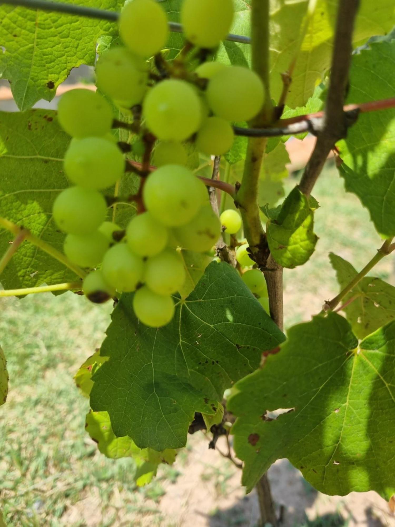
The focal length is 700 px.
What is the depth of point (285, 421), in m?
0.24
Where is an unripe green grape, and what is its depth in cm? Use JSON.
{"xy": [172, 110], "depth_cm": 16.4}
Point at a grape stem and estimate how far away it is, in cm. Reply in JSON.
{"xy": [219, 185], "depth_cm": 24.3}
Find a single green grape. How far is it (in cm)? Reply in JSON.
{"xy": [172, 195], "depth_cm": 16.4}
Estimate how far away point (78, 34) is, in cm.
26.1
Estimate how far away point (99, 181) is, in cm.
17.8
